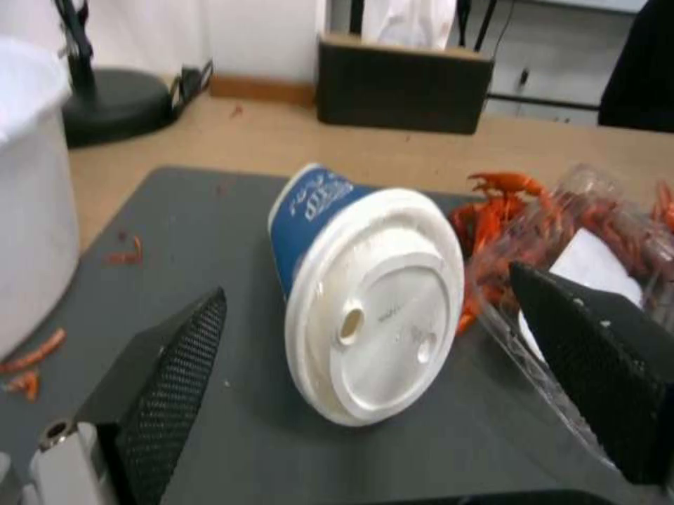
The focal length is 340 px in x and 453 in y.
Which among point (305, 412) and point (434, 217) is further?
point (305, 412)

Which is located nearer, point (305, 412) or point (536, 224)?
point (305, 412)

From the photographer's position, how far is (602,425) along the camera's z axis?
0.259 feet

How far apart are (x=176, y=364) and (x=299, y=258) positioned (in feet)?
0.237

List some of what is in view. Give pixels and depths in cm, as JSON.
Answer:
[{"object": "white lid", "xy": [376, 327], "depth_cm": 14.0}]

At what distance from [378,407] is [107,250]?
0.219m

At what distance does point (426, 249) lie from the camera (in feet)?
0.467

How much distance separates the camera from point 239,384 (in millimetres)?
187

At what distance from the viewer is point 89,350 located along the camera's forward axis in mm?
194

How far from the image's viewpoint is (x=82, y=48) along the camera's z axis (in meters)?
0.372

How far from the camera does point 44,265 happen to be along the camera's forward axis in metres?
0.191

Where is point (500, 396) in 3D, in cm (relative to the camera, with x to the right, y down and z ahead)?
(9.4, 6.1, 19.4)

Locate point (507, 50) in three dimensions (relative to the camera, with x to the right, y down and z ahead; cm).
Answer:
(122.4, -109.4, 240.0)

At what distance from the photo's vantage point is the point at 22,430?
162mm

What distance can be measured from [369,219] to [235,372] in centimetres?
10.8

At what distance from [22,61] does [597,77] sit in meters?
3.198

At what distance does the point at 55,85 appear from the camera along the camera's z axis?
19.3 cm

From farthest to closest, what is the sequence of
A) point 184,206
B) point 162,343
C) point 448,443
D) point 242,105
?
point 242,105 > point 184,206 > point 448,443 > point 162,343
